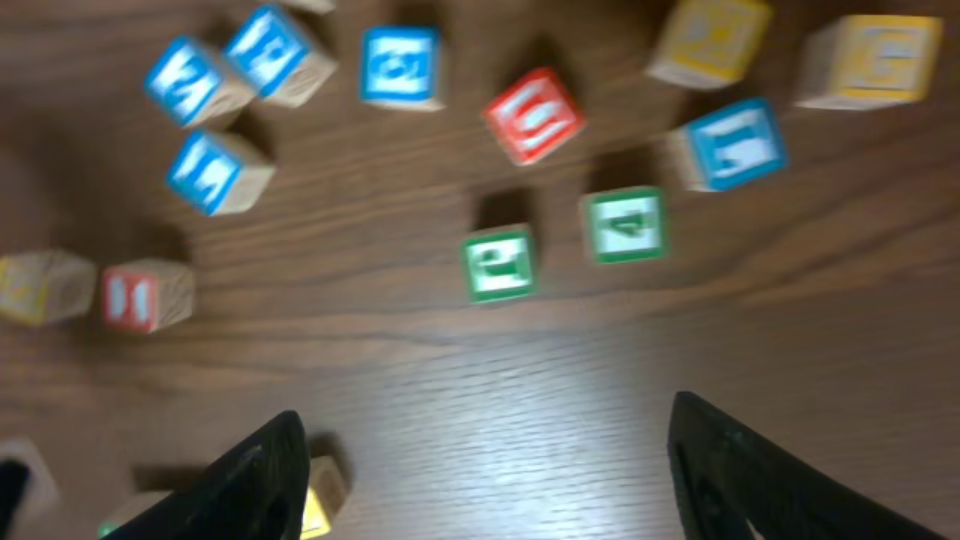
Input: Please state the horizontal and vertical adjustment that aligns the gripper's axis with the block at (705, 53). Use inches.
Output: Right 3.6 in, up 2.7 in
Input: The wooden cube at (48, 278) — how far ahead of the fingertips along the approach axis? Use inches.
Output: 6.3 in
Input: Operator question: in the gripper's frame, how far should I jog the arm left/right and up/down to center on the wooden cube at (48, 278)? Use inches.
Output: Left 9.1 in, down 1.6 in
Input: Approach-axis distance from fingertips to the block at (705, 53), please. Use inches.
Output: 5.5 in
